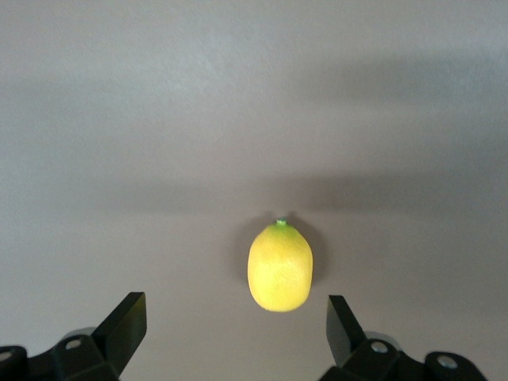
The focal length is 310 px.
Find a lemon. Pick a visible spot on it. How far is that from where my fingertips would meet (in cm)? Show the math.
Where the fingertips would meet: pixel (237, 310), depth ≈ 16.4 cm
Lemon: pixel (280, 267), depth ≈ 27.4 cm
Ahead = object depth - fingertip depth = 27.4 - 16.4 = 11.0 cm
Right of the fingertips ≈ 3.2 cm
Down from the fingertips ≈ 0.3 cm
Total distance = √(ahead² + right² + down²) = √(11.0² + 3.2² + 0.3²) = 11.5 cm
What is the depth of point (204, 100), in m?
0.283
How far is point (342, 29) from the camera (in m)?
0.249
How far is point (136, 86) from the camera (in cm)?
28.6
